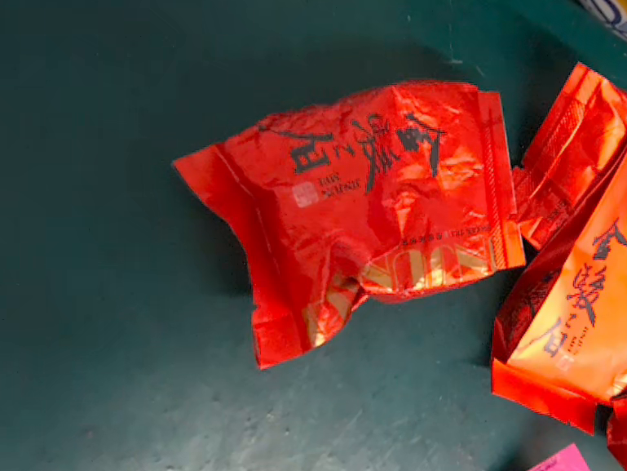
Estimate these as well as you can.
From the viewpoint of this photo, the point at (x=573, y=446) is eighteen centimetres away.
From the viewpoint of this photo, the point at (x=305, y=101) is seventeen centimetres away.
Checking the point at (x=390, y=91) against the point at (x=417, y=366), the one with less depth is the point at (x=390, y=91).
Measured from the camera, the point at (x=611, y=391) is seventeen centimetres away.
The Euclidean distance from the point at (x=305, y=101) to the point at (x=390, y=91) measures three centimetres.
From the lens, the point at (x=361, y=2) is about seventeen centimetres away.
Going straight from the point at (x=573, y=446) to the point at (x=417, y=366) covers seven centimetres.
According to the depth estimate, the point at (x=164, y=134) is sixteen centimetres from the camera.
